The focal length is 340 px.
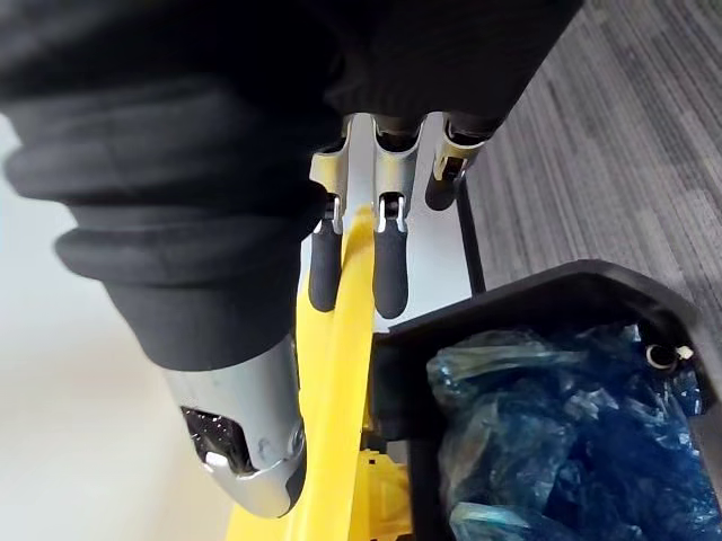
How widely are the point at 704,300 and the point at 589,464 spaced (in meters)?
0.355

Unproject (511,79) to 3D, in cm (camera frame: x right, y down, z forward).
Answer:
(3.5, -4.5, 7.5)

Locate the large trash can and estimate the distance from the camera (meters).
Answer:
(549, 295), 0.277 meters

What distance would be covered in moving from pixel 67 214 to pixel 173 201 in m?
0.369

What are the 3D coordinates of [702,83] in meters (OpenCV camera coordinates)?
(0.573, -0.325, 0.538)

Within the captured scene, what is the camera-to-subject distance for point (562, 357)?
32.0 centimetres

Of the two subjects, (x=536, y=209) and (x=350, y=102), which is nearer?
(x=350, y=102)

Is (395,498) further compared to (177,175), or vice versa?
(395,498)

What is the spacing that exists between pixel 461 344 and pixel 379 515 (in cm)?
19.1

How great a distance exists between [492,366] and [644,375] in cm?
12.4

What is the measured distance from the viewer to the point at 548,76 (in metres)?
0.770

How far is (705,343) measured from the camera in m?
0.224

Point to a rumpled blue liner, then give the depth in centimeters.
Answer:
(552, 457), 31.6 centimeters

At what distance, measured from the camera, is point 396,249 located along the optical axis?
15.0 centimetres

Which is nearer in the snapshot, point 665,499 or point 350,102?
point 350,102

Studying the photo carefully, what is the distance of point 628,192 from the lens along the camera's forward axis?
23.19 inches

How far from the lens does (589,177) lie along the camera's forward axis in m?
0.648

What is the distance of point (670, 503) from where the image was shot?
0.947 ft

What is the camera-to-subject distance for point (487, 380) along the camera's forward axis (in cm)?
34.7
